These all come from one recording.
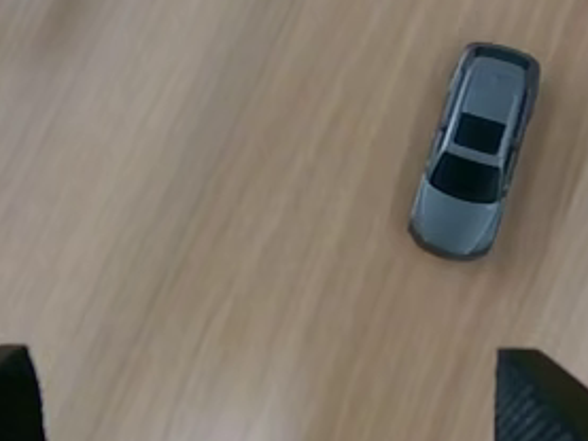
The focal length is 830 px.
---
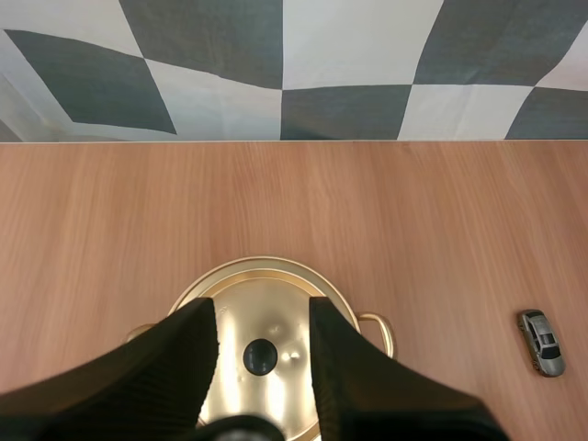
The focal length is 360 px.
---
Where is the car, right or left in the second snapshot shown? right
